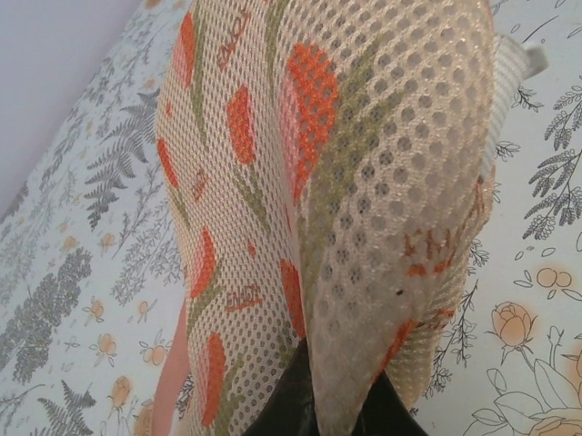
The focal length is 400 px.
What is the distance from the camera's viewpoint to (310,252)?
0.213 feet

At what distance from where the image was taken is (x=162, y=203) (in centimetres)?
33.8

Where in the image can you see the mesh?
(330, 182)

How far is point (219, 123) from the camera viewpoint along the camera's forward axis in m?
0.125

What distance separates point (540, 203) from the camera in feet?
0.583

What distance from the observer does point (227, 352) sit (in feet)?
0.422

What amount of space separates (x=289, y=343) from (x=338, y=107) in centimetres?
6.9

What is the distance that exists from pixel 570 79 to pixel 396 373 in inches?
7.60

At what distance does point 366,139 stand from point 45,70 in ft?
1.812

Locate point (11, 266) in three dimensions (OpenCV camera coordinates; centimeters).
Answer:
(-29.2, 5.1, 43.7)

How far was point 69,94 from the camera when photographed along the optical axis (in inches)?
20.43

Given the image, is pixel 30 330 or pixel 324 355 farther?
pixel 30 330

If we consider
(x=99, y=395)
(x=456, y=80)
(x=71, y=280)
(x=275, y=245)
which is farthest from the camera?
(x=71, y=280)

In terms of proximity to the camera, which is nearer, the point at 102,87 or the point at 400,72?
the point at 400,72

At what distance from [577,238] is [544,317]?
0.128 feet

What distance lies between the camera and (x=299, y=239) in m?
0.068

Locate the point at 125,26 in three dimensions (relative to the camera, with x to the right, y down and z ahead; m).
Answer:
(-0.215, -0.252, 0.534)

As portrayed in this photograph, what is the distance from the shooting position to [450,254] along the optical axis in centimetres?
5.8
